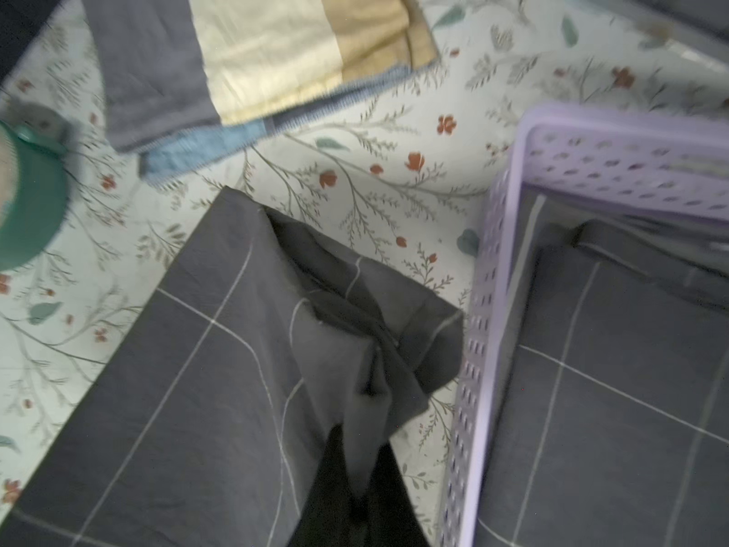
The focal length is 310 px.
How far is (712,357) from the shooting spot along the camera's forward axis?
16.8 cm

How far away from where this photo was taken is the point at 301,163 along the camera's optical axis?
0.26 meters

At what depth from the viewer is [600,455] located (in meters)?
0.17

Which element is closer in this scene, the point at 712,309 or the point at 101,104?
the point at 712,309

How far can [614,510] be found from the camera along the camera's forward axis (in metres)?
0.17

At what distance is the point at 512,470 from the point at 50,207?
396 mm

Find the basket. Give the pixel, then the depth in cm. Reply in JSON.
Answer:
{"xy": [482, 332], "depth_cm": 17.8}

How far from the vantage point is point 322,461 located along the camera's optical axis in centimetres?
7.9

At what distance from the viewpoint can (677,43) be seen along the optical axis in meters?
0.25

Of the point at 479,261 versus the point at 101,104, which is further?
the point at 101,104

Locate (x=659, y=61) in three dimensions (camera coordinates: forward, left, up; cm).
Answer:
(25.0, -24.3, 16.2)

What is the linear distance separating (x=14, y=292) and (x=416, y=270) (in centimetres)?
35.2

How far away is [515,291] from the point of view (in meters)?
0.20

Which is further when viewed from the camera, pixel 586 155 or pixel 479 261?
pixel 479 261

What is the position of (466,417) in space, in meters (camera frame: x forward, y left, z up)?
(0.182, -0.060, -0.079)

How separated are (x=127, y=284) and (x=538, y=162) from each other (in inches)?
13.02

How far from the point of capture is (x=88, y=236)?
0.27 m

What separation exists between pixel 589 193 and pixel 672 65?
0.14 metres
